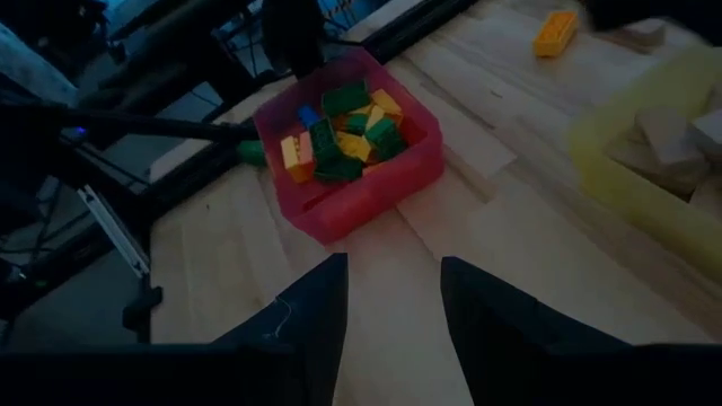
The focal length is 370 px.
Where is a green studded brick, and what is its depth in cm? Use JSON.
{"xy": [346, 97], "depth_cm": 48.3}
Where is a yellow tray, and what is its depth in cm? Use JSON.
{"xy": [675, 85], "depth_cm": 32.4}
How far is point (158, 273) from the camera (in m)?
0.51
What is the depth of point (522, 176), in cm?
36.7
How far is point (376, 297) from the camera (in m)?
0.35
